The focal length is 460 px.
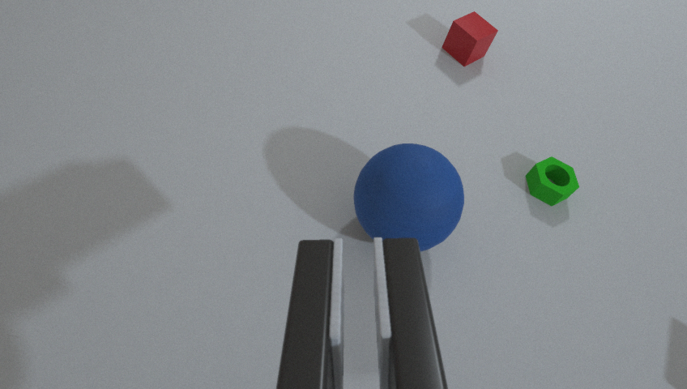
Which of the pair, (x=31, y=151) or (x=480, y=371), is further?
(x=31, y=151)

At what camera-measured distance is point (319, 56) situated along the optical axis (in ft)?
1.079

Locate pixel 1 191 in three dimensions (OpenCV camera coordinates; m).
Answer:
(-0.174, -0.001, 0.234)

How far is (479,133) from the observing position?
0.315m

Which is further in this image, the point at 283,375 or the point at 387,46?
the point at 387,46

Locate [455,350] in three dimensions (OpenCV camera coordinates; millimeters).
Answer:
(56, 78, 230)

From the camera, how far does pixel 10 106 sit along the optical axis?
26.2 centimetres

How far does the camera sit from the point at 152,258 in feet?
0.752

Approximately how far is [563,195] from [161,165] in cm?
23.7

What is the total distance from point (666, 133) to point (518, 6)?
6.35 inches

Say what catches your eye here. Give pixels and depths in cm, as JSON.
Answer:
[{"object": "block", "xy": [469, 38], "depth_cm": 33.4}, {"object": "nut", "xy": [556, 176], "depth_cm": 29.8}, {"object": "ball", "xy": [409, 195], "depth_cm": 21.2}]

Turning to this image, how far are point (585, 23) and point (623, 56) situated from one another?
45mm

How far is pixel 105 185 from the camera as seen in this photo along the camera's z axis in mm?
246

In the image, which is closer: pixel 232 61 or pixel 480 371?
pixel 480 371

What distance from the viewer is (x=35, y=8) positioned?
307mm

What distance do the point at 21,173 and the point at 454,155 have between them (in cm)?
24.8

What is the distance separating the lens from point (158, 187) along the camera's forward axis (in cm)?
25.1

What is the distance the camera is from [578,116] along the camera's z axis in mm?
342
